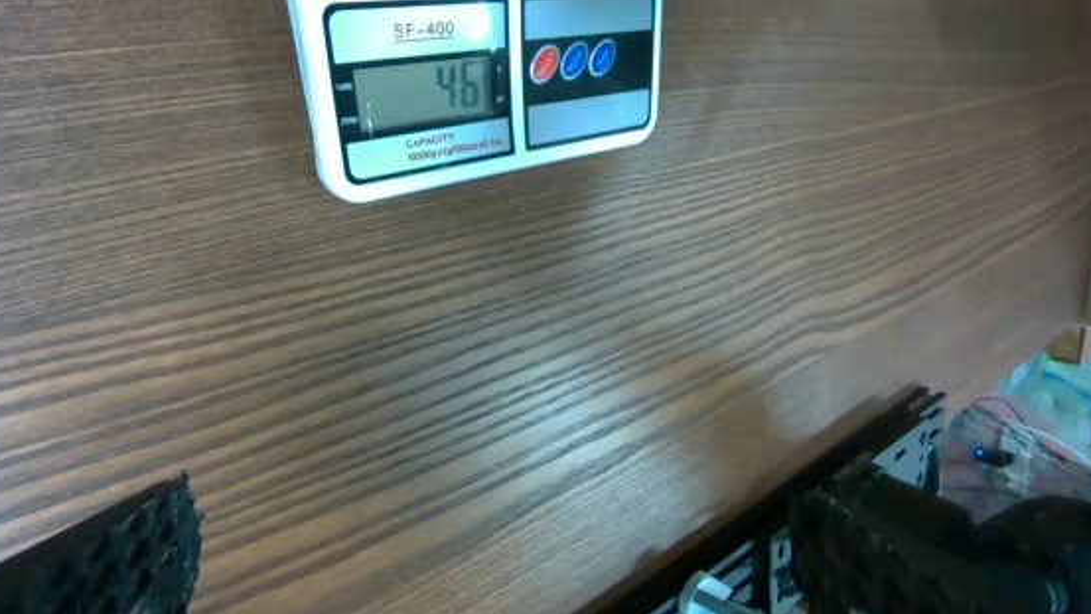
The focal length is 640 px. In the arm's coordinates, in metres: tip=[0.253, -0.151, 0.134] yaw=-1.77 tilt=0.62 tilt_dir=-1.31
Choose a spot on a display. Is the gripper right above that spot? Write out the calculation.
Display: pixel (436, 91)
Going straight down, the gripper lands at: (273, 319)
Gap right in the picture ≈ 0.054 m
Gap up in the picture ≈ 0.076 m
Picture right, in the arm's axes = (cos(yaw), sin(yaw)) = (cos(-1.77), sin(-1.77)) = (-0.198, -0.980)
Picture up, in the arm's axes = (-sin(yaw), cos(yaw)) = (0.980, -0.198)
Move = gap right * picture right + gap up * picture up = 0.054 * (-0.198, -0.980) + 0.076 * (0.980, -0.198) = (0.064, -0.068) m
New position = tip + move = (0.253, -0.151) + (0.064, -0.068) = (0.317, -0.219) m
Distance to move = sqrt(0.064^2 + (-0.068)^2) = 0.093 m
Lined up (within 0.02 m)? 0.093 >= 0.02, so no
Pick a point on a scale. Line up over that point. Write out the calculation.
Scale: pixel (480, 42)
Going straight down, the gripper lands at: (273, 319)
Gap right in the picture ≈ 0.070 m
Gap up in the picture ≈ 0.094 m
Picture right, in the arm's axes = (cos(yaw), sin(yaw)) = (cos(-1.77), sin(-1.77)) = (-0.198, -0.980)
Picture up, in the arm's axes = (-sin(yaw), cos(yaw)) = (0.980, -0.198)
Move = gap right * picture right + gap up * picture up = 0.070 * (-0.198, -0.980) + 0.094 * (0.980, -0.198) = (0.078, -0.087) m
New position = tip + move = (0.253, -0.151) + (0.078, -0.087) = (0.331, -0.238) m
Distance to move = sqrt(0.078^2 + (-0.087)^2) = 0.117 m
Lined up before moving (within 0.02 m)? 0.117 >= 0.02, so no
